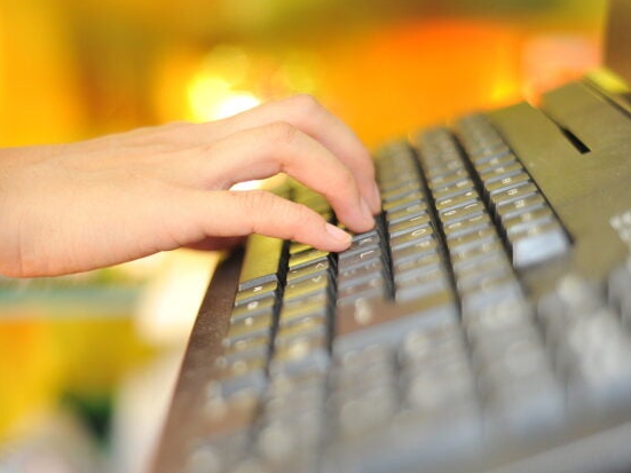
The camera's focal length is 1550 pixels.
What is the maximum extent of the keyboard key at (538, 244)? (Unit: millimeters)
Answer: Around 18 mm.
Estimate the camera's range to the keyboard key at (538, 244). (Unit: millimeters)
Answer: Around 495 mm.
